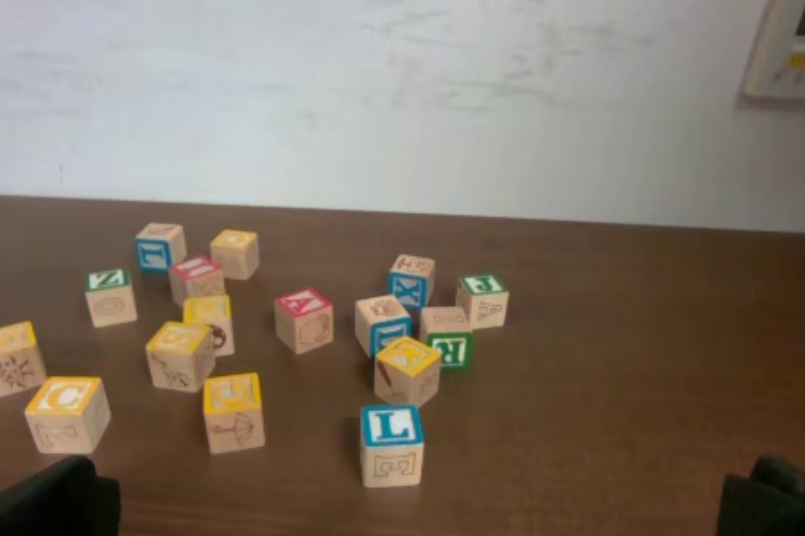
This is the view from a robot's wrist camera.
(1) If the end effector travels 50 cm straight along where it's pointed, does it stop short of the yellow block at [232, 395]? Return a boolean.
Solution: False
(2) What's the sideways correction so the jaws line up with the cube at [8, 345]?
Solution: Left 23.6 cm.
(3) Give the horizontal offset in the image from the fingertips to the yellow block at [232, 395].
Solution: Left 8.8 cm.
(4) How far is the cube at [8, 345] from me, looking through this camera?
Solution: 35.7 cm.
